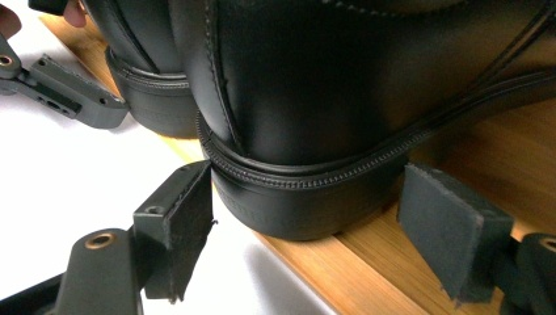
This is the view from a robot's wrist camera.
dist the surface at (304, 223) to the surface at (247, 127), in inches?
1.4
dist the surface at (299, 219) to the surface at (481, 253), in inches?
1.8
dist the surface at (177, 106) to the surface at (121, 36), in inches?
1.4
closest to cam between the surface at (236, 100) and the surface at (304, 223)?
surface at (236, 100)
